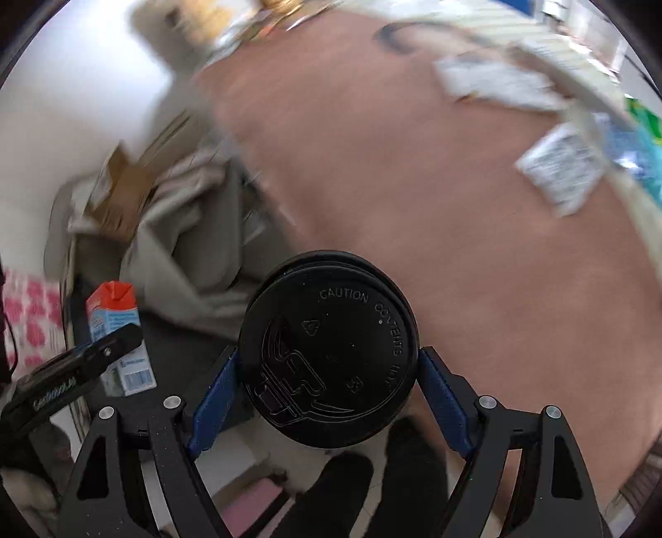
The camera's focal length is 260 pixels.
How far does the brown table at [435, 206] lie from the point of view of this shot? 16.9 centimeters
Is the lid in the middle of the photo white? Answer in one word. No
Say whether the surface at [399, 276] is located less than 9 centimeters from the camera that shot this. No
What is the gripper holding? The gripper is holding a round black lidded object, which looks like a cup seen from above.
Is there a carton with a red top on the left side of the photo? Yes, a carton with a red top is on the left side.
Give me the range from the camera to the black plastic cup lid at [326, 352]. 10.2 centimeters
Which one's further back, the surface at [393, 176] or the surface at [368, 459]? The surface at [368, 459]
